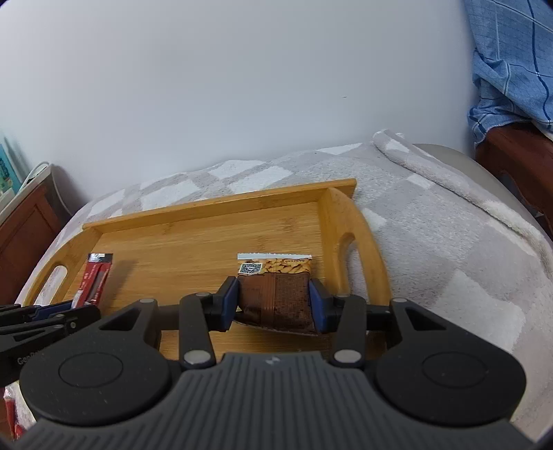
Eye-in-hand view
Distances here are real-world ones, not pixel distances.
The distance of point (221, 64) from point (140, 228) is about 289 millimeters.
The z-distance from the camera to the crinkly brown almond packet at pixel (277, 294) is 130 millimeters.
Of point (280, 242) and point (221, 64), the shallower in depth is point (280, 242).
